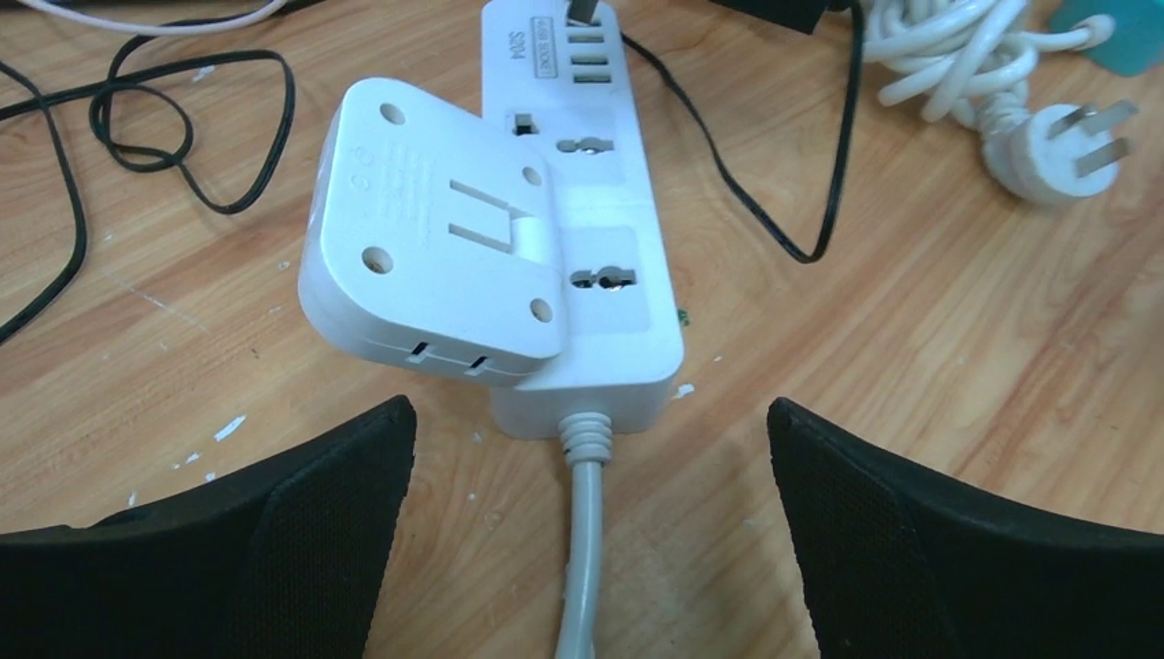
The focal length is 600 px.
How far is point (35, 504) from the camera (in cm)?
14.4
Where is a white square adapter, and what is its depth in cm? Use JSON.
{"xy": [486, 278], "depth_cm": 12.2}
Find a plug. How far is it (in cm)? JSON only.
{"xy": [1053, 157], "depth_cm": 20.3}
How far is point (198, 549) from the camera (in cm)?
6.9
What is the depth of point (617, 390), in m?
0.141
